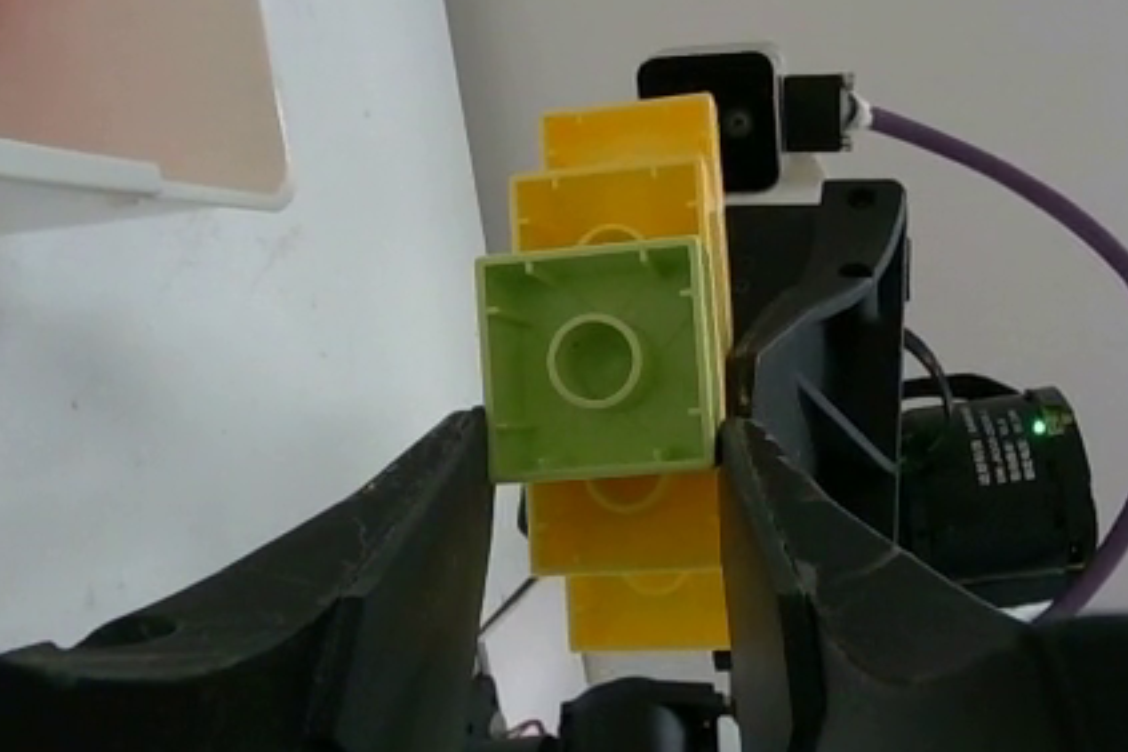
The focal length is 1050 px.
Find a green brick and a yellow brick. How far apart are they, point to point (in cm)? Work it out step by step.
Green brick: at (598, 342), depth ≈ 15.1 cm
Yellow brick: at (652, 609), depth ≈ 17.1 cm
Gap in the image plane ≈ 4.5 cm
Depth gap = 17.1 − 15.1 = 2.0 cm
Distance = √(gap in the image plane² + depth gap²) = √(4.5² + 2.0²) = 4.9 cm
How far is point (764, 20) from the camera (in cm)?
75.9
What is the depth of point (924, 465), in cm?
30.5
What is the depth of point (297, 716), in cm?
6.5
